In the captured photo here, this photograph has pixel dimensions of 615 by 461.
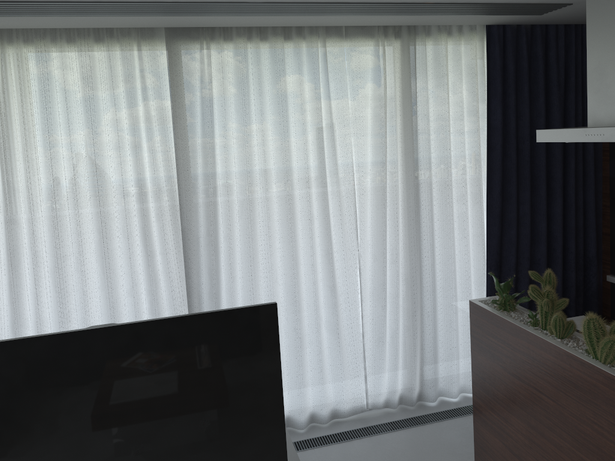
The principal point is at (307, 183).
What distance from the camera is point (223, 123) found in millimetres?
3171

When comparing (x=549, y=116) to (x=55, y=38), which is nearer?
(x=55, y=38)

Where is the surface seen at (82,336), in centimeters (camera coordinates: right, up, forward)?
(-76, -52, 180)

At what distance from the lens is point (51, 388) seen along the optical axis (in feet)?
5.87

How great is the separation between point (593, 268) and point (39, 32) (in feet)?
13.0

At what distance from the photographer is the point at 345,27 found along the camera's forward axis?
3.35m

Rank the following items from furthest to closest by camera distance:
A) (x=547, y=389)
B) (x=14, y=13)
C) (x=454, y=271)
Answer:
(x=454, y=271) → (x=14, y=13) → (x=547, y=389)

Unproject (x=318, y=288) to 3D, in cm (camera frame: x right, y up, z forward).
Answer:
(7, -68, 341)

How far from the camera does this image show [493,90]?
11.7 ft

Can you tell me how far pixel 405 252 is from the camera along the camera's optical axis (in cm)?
358

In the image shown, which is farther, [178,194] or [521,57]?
[521,57]

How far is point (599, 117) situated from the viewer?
232 cm

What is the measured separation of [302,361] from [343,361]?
0.28 meters

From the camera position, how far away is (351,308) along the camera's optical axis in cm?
348

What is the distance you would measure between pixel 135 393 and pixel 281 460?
2.03ft

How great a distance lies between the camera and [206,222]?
125 inches

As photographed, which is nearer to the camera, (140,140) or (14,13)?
(14,13)

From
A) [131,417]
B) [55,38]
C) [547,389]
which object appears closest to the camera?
[131,417]

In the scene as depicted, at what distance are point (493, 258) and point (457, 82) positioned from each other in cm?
123

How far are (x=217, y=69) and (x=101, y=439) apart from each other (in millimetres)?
2058

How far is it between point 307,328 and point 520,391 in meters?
1.38

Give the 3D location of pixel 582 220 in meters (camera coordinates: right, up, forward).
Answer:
(1.98, -0.27, 3.81)

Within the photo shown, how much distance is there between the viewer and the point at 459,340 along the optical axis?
3728 mm
